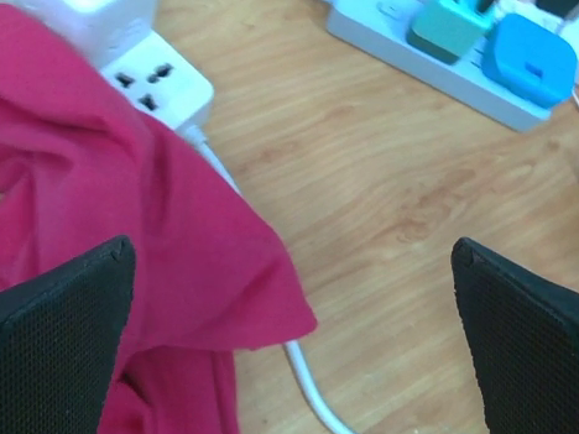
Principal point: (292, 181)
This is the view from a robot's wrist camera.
Taking the camera as the origin, where is the plug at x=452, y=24? Express it as x, y, z in metres along x right, y down, z forward.
(0.101, -0.100, 0.339)

